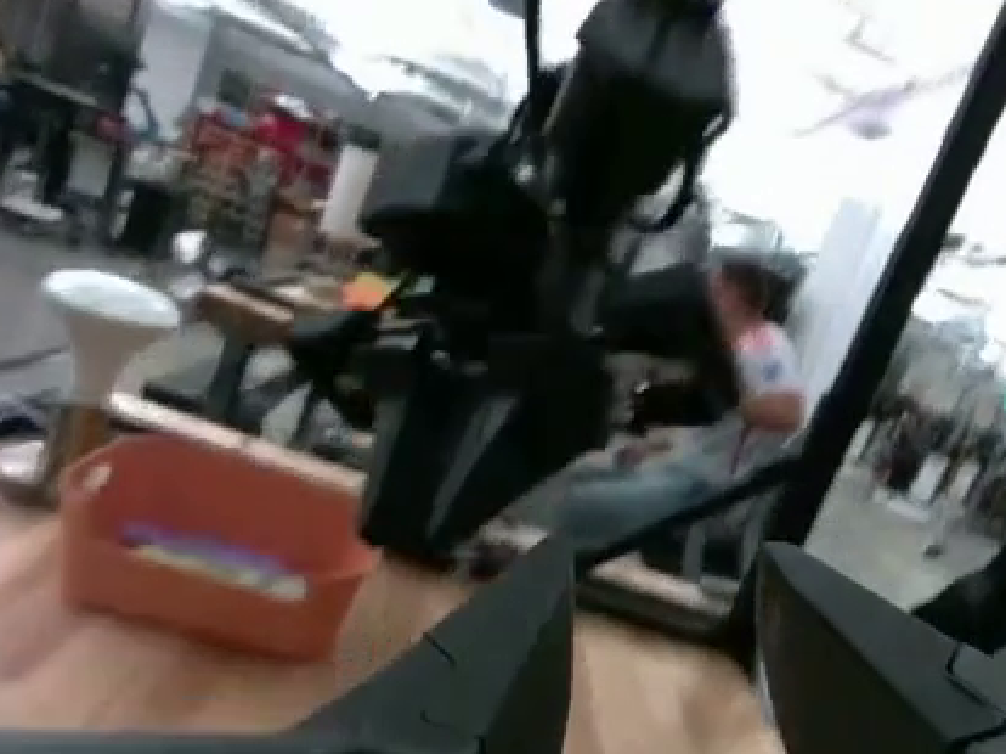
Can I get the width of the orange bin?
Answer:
7.5 inches
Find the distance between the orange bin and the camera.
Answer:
23.9 inches
